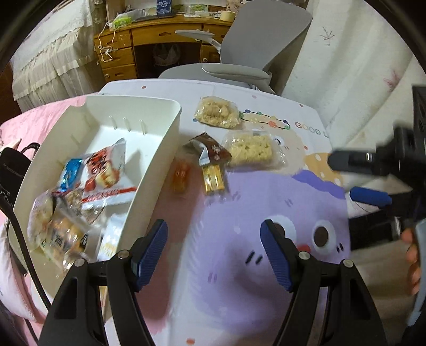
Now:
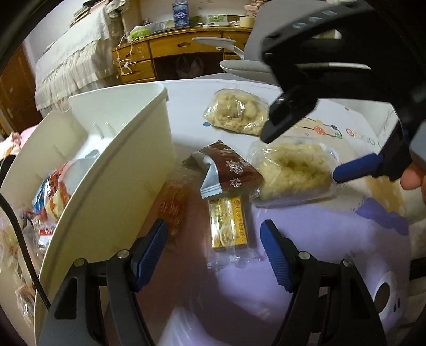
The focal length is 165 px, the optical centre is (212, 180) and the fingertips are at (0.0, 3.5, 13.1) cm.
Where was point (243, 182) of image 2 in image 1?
[220, 157]
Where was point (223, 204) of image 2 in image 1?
[210, 168]
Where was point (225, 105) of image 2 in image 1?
[208, 109]
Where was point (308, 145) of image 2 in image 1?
[259, 136]
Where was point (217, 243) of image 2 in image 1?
[208, 188]
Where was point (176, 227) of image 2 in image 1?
[184, 185]
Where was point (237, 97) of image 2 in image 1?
[216, 103]
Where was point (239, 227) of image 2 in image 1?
[220, 180]
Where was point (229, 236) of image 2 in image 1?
[215, 184]
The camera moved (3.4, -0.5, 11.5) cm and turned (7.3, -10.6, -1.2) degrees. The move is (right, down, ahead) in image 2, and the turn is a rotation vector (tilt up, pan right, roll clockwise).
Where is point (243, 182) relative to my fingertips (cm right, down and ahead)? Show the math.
Same point in image 1: (220, 157)
Lens distortion: small
With the camera's turn undone = (220, 157) rotated by (-7.3, 10.6, 1.2) degrees = (251, 178)
Shift in x = 251 - 243 = 8 px, too small to triangulate
Estimated depth ≈ 12.7 cm
Right of the camera = (x - centre x) × depth / focal length = (243 - 212) × 12.7 / 165 = 2.4 cm
Down from the camera = (y - centre y) × depth / focal length = (182 - 180) × 12.7 / 165 = 0.2 cm
From the fingertips = (right, down, depth) - fingertips = (2.4, 0.2, 12.7) - (0.0, 3.5, 13.1) = (2.4, -3.3, -0.4) cm
Would the fingertips close on that exact spot? no
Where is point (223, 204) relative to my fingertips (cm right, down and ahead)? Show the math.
Same point in image 1: (210, 168)
Lens distortion: small
With the camera's turn undone = (210, 168) rotated by (-7.3, 10.6, 1.2) degrees = (241, 189)
Shift in x = 241 - 223 = 18 px
Pixels from centre = 241 - 212 = 29 px
Depth = (focal length × move right - pixels from centre × move ahead) / shift = (165 × 3.4 - 29 × 11.5) / 18 = (561 - 333.5) / 18 = 227.5 / 18 = 12.6 cm
Right of the camera = (x - centre x) × depth / focal length = (223 - 212) × 12.6 / 165 = 0.8 cm
Down from the camera = (y - centre y) × depth / focal length = (204 - 180) × 12.6 / 165 = 1.8 cm
From the fingertips = (right, down, depth) - fingertips = (0.8, 1.8, 12.6) - (0.0, 3.5, 13.1) = (0.8, -1.7, -0.5) cm
Would the fingertips close on that exact spot? maybe
